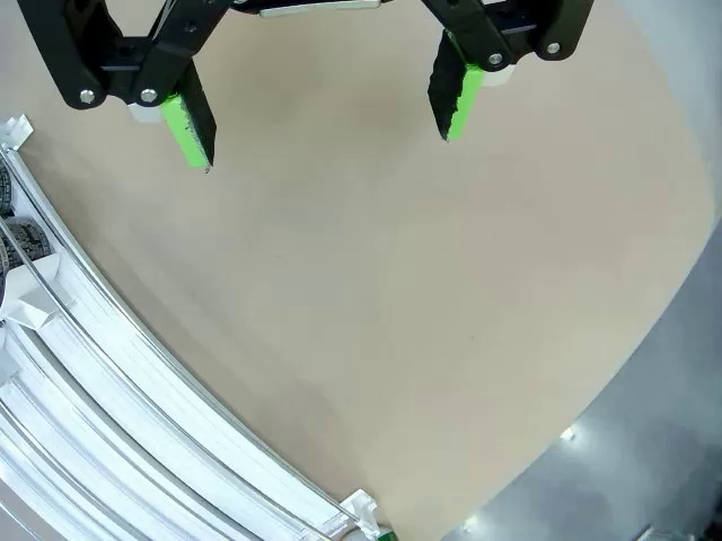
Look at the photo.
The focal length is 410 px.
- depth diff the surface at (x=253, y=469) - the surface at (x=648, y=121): -0.05 metres.
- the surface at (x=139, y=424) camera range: 0.23 metres.
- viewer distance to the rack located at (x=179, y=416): 0.23 metres.
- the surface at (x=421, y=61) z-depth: 0.25 metres.
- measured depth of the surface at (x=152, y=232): 0.22 metres.
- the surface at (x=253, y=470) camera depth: 0.25 metres.
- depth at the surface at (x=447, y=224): 0.26 metres.
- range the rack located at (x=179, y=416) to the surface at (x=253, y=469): 0.06 metres.
